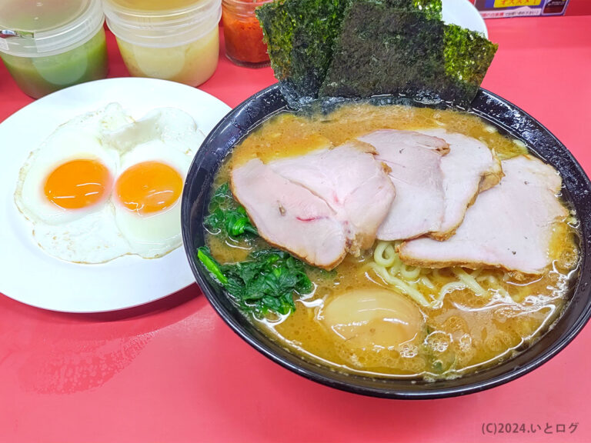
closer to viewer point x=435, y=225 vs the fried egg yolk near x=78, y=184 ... Point x=435, y=225
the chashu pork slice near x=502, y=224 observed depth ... 345 mm
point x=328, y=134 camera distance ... 395 mm
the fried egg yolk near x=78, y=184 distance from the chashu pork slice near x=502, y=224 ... 259 mm
